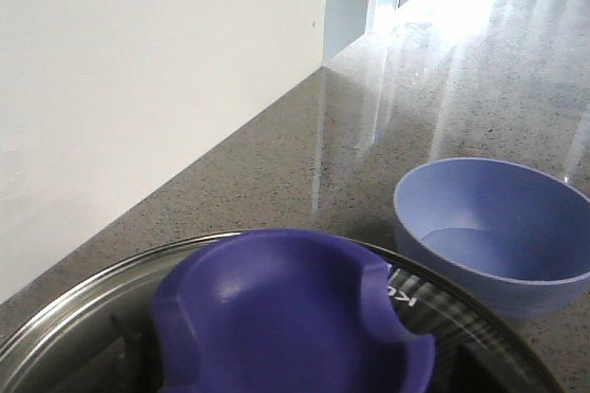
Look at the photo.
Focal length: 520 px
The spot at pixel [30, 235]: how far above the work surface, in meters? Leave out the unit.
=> 0.034
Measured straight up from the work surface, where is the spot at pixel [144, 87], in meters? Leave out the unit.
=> 0.096
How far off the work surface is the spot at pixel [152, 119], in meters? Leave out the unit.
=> 0.066
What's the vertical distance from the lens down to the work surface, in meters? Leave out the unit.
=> 0.277
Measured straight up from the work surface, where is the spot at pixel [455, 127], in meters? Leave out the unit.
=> 0.000
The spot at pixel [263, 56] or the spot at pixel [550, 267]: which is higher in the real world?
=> spot at pixel [263, 56]
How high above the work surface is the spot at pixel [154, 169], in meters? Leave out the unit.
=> 0.018
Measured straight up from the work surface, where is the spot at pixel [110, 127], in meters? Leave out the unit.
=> 0.079
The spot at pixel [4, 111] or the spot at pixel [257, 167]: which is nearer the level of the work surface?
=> spot at pixel [257, 167]
